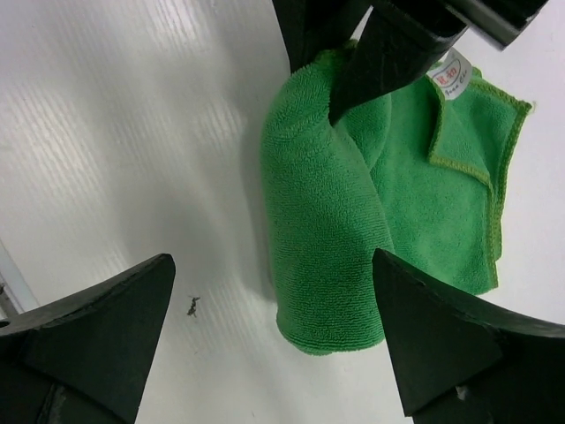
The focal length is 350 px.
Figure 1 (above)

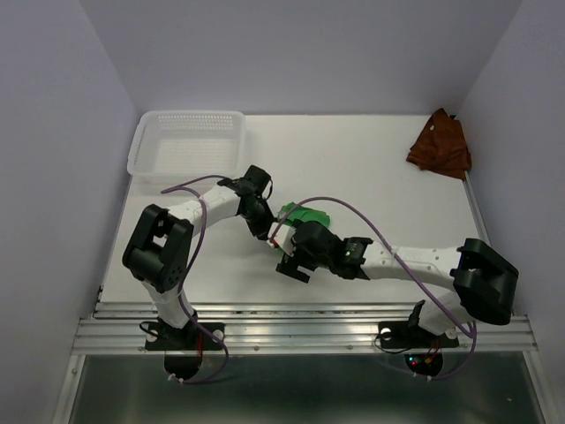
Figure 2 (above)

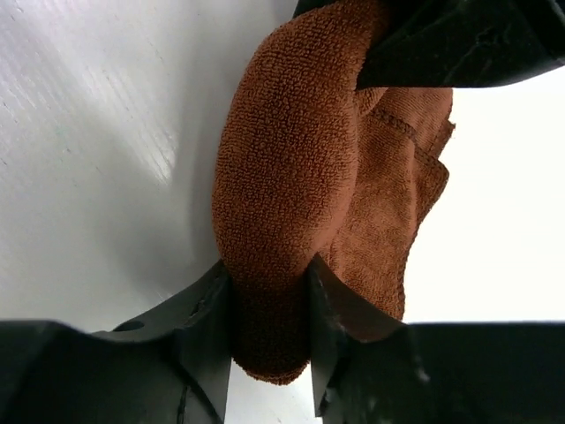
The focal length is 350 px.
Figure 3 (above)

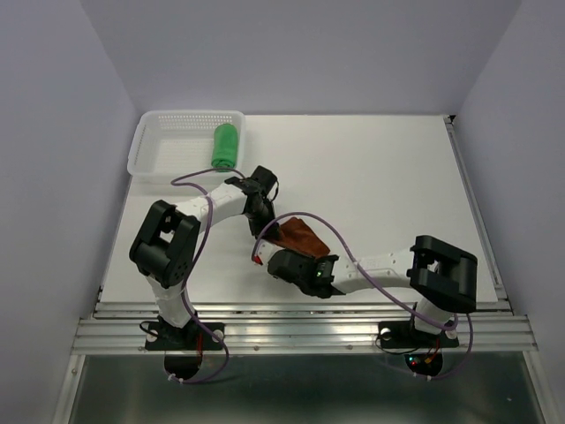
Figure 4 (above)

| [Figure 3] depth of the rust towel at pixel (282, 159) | 11.0 cm. |
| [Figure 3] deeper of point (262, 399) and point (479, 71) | Point (262, 399). |
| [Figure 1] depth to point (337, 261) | 16.0 cm. |
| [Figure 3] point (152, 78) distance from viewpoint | 13.2 cm. |
